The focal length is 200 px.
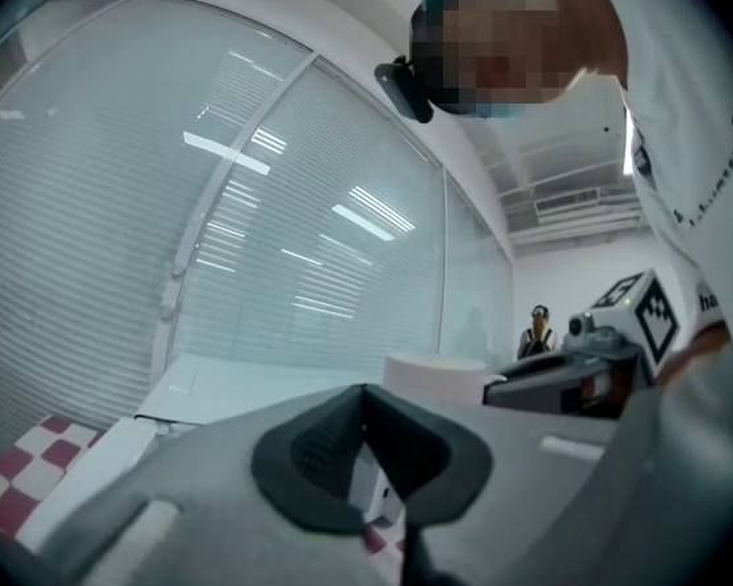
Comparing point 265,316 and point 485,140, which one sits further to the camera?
point 485,140

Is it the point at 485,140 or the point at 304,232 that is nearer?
the point at 304,232

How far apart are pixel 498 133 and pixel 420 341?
2.918 metres

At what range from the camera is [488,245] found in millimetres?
2162

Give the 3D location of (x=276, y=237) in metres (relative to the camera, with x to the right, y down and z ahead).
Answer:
(-0.297, -0.183, 0.600)

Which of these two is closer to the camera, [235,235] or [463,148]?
[235,235]

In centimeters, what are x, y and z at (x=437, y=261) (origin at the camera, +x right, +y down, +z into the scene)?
(46.7, -20.5, 126.6)

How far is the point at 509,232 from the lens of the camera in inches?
124.83

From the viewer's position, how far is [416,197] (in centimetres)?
117.9

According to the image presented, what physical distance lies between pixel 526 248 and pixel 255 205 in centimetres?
445.4

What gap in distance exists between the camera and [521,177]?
2462 mm

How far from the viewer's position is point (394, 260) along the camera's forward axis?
98.2cm

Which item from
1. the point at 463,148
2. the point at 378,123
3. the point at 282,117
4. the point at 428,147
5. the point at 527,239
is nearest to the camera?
the point at 282,117

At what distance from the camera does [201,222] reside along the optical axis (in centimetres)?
43.9

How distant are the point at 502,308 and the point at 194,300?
306.9 centimetres

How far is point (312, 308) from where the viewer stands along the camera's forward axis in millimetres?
674

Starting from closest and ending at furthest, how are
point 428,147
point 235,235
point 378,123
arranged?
point 235,235
point 378,123
point 428,147

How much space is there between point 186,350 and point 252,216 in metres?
0.444

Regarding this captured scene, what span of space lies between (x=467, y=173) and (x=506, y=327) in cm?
213.7

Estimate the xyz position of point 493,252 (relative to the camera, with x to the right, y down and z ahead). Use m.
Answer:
(1.627, -0.510, 2.295)

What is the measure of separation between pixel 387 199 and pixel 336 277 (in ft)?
1.780

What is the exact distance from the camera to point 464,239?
1.646 metres

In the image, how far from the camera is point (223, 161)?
47.3cm
